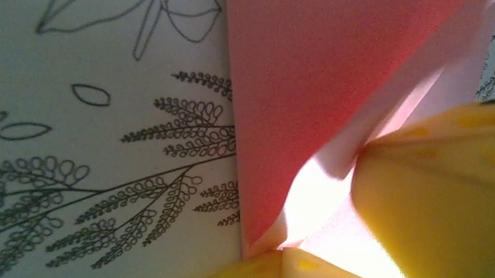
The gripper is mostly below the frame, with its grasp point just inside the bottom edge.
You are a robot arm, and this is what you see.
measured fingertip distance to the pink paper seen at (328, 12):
6.7 centimetres
